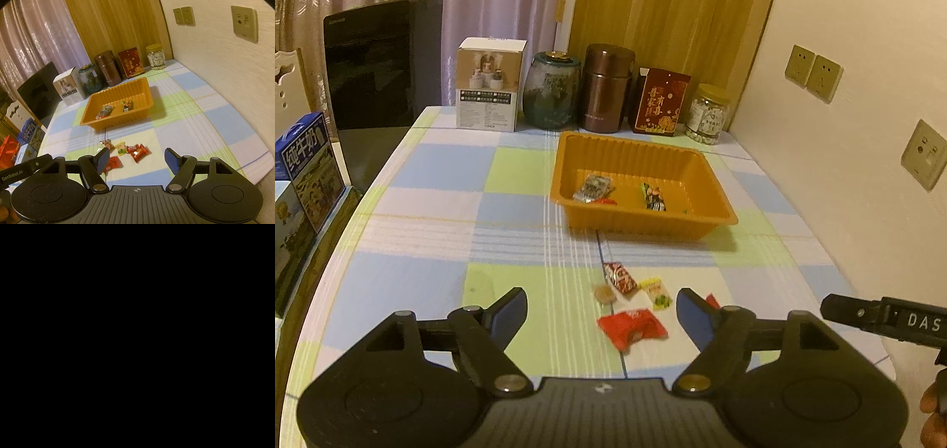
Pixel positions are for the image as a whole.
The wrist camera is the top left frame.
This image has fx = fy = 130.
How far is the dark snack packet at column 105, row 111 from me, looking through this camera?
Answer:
Roughly 515 mm.
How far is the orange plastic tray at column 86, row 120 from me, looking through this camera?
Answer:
Roughly 458 mm.
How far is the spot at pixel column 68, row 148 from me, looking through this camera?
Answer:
Roughly 450 mm.
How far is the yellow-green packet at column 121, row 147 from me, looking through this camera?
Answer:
Roughly 374 mm.
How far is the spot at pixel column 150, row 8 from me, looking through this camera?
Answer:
Roughly 529 mm.
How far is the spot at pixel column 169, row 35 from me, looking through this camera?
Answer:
Roughly 659 mm.
